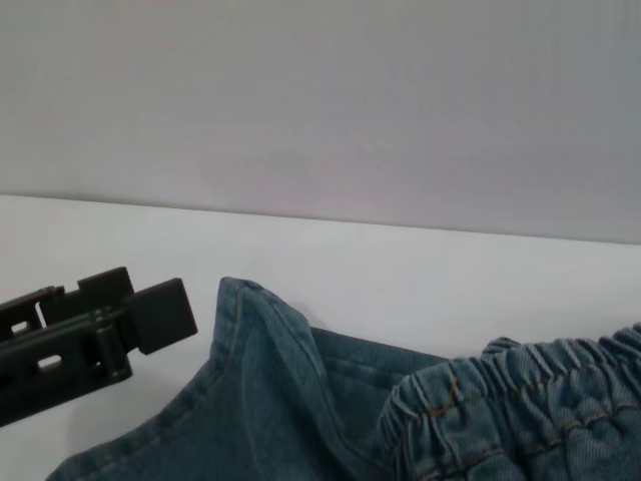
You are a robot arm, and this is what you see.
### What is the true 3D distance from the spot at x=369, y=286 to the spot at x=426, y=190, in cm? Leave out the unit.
6.5

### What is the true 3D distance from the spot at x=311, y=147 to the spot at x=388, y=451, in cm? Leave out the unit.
19.5

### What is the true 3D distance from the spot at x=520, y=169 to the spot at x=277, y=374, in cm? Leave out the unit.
15.8

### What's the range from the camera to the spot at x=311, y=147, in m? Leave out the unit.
0.363

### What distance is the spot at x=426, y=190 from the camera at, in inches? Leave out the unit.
13.8

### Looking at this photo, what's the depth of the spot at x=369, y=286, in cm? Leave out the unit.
35.8

